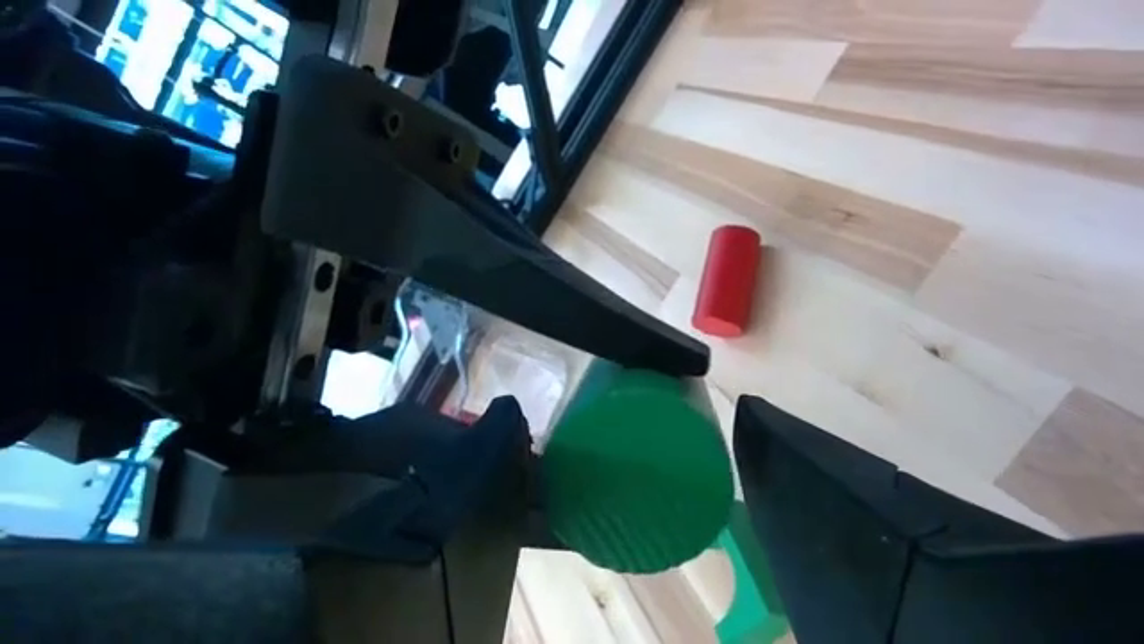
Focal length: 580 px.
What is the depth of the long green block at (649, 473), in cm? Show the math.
Actual size ≈ 3.0 cm
Opposite edges: (542, 452), (733, 490)
Size in the image = √((733 − 542)² + (490 − 452)²) = 195 px
Depth = focal length × actual size ÷ size in the image = 580 × 3.0 ÷ 195 = 8.9 cm
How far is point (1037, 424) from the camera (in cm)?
21.3
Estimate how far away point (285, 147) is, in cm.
9.2
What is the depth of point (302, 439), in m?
0.121
